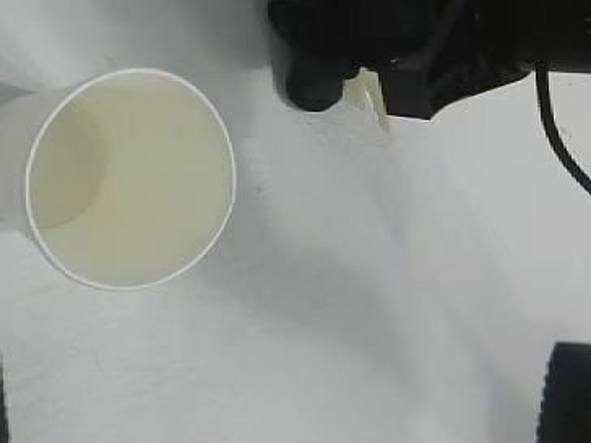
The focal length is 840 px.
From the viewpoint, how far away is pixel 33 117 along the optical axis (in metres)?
0.249

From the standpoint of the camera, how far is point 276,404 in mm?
408

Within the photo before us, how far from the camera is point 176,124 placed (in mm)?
278

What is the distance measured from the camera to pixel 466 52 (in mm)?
300

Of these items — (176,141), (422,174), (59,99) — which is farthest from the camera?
(422,174)

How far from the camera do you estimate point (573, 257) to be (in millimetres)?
555

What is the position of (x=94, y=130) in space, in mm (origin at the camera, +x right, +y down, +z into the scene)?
(-77, -35, 319)

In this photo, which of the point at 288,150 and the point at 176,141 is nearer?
the point at 176,141

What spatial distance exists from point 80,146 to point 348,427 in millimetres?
215

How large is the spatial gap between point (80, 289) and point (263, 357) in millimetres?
104

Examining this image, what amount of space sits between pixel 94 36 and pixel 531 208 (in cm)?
30.2

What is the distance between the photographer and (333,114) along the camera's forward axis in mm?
404

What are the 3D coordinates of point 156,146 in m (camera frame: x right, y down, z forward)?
(-0.048, -0.026, 0.290)

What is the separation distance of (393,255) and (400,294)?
2.3 cm

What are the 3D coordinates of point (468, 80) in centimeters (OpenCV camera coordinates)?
(6.3, -5.1, 30.5)

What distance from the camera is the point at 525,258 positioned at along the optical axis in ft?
1.707

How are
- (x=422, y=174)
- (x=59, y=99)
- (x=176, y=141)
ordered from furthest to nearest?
(x=422, y=174) > (x=176, y=141) > (x=59, y=99)

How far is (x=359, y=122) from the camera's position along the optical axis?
41.5 cm

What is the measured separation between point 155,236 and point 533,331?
0.329 metres

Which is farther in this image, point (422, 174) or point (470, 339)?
point (470, 339)

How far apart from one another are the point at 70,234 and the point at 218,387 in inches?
4.55

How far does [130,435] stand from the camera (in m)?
0.357

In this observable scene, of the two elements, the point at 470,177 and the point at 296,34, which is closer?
the point at 296,34
